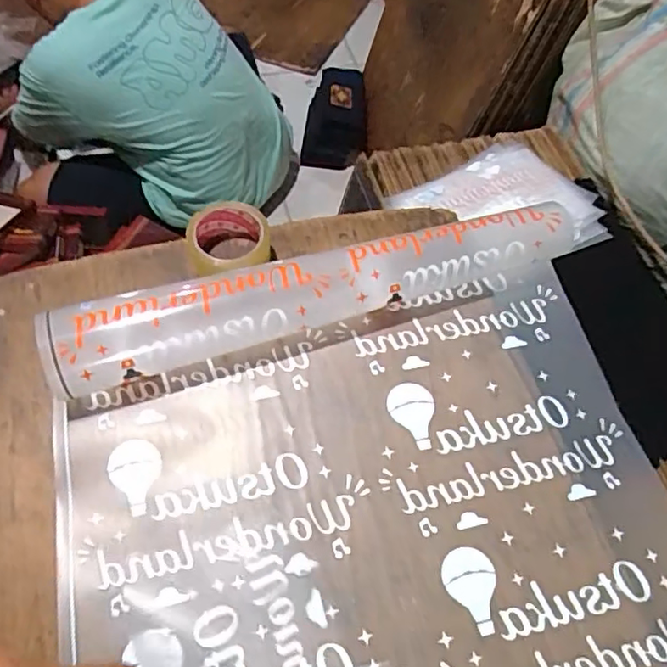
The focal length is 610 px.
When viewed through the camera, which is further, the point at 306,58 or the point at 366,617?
the point at 306,58

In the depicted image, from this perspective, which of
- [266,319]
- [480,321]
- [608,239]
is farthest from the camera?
[608,239]

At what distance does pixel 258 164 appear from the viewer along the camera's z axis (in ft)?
5.300

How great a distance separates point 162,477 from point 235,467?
0.236 feet

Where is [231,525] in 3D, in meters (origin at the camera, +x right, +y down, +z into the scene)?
(-0.098, 0.184, 0.582)

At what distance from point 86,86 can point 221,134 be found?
0.318 meters

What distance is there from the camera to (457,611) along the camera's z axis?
55.8cm

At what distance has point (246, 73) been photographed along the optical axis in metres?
1.601

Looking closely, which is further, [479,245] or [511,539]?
[479,245]

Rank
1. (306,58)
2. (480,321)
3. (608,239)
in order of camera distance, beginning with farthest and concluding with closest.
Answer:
1. (306,58)
2. (608,239)
3. (480,321)

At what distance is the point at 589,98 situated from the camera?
109.5 cm

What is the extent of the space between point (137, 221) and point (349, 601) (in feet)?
3.994

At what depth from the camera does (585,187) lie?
1.082 metres

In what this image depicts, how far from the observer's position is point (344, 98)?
6.196 ft

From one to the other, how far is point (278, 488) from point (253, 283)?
214mm

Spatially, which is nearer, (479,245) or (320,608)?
(320,608)

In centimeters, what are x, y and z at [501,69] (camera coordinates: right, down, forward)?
(35.2, -55.4, 127.3)

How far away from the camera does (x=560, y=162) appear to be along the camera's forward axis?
1182mm

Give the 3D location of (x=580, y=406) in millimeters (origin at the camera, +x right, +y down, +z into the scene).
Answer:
(275, 81, 677)

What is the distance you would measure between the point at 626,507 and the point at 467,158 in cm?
70.5

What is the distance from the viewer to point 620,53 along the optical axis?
1.099m

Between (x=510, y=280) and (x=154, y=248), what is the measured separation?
43.8 centimetres

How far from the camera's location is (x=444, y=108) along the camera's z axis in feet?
4.919
